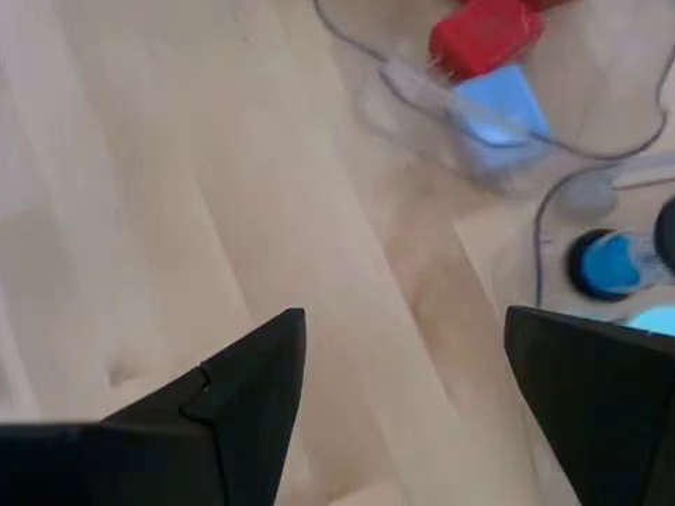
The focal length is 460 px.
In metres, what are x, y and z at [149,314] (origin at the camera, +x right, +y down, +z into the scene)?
(-0.117, 0.039, 0.296)

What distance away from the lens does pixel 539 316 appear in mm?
92

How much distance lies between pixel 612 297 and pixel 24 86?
412 millimetres

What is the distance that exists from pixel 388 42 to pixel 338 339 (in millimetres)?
204

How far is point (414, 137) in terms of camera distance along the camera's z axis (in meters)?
0.302

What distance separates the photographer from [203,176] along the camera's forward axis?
12.16 inches

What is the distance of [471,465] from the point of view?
10.46 inches

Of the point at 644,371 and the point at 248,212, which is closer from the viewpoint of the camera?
the point at 644,371

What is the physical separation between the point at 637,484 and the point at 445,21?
28.2cm

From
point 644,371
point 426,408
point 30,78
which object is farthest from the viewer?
point 30,78

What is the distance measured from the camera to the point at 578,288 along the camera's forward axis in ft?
0.903

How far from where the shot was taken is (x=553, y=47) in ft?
1.000

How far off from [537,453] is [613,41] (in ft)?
0.910

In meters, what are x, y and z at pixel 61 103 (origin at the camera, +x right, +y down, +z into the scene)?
(-0.189, -0.103, 0.326)

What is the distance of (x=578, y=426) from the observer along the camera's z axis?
77mm

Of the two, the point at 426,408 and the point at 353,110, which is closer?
the point at 426,408

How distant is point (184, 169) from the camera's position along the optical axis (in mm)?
311
